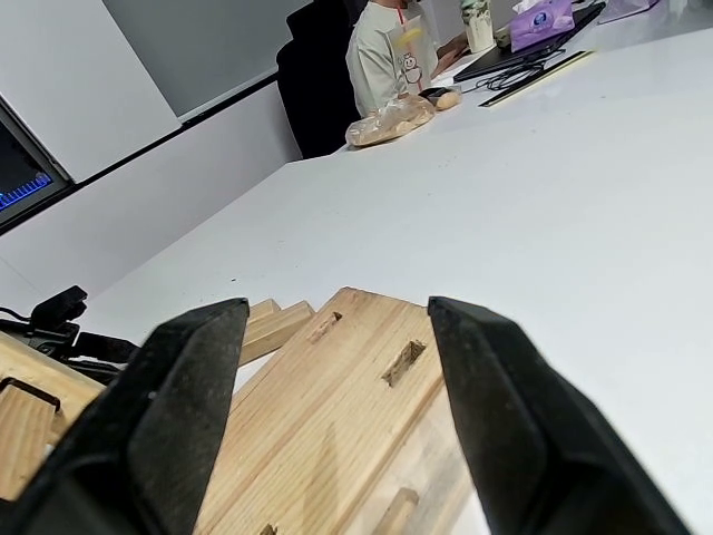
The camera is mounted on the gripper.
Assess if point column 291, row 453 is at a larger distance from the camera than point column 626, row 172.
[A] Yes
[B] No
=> B
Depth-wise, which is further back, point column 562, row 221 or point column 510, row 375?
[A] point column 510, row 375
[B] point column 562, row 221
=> B
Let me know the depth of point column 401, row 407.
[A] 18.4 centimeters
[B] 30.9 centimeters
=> A
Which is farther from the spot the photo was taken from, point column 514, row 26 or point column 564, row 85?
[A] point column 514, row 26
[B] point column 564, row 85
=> A
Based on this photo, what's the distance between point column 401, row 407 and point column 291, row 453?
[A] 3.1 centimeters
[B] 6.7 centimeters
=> B
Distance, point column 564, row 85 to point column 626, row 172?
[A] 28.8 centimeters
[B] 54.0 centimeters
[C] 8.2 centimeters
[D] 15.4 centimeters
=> A
